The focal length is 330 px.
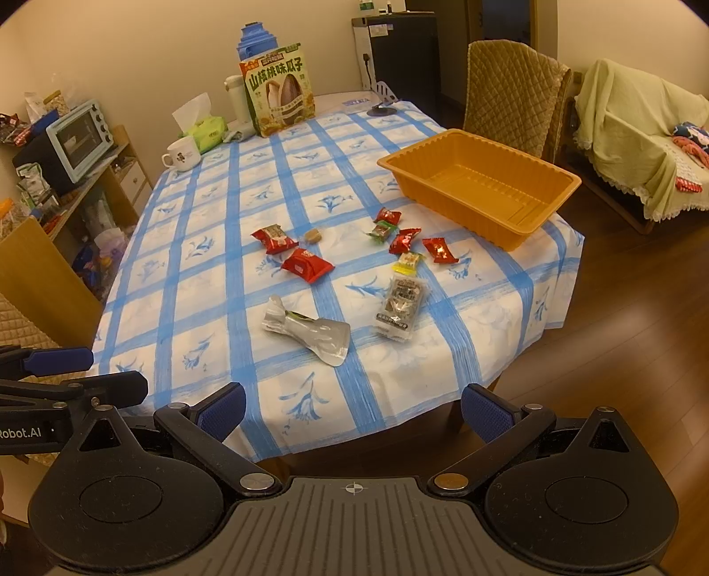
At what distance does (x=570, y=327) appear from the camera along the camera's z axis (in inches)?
44.56

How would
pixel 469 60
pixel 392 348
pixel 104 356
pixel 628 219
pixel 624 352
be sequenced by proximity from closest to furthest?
pixel 392 348
pixel 104 356
pixel 469 60
pixel 624 352
pixel 628 219

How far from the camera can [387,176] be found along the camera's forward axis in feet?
1.89

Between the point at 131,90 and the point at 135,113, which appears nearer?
the point at 131,90

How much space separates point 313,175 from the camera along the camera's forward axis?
62.0 centimetres

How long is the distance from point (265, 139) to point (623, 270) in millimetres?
1679

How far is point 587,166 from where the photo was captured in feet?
5.67

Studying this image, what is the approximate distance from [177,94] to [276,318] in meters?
1.50

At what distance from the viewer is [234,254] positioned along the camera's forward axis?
0.49 meters

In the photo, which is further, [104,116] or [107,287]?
[104,116]

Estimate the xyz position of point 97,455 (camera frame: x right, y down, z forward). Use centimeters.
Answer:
(-5.8, 3.3, 5.2)

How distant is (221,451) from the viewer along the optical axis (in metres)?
0.07

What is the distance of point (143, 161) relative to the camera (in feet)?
4.47

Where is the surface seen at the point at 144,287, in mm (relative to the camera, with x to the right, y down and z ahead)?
(-359, -32, 488)

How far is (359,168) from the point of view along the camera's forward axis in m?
0.61

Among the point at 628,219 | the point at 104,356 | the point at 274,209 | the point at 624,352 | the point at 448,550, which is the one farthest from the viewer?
the point at 628,219

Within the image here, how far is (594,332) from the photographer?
1.09m

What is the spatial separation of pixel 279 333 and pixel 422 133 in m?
0.59

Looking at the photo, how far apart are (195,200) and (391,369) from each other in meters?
0.59

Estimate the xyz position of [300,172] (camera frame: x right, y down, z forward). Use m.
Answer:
(-0.110, -0.276, 0.639)

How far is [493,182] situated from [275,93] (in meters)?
0.63

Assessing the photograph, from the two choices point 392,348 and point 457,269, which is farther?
point 457,269

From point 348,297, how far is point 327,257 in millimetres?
83
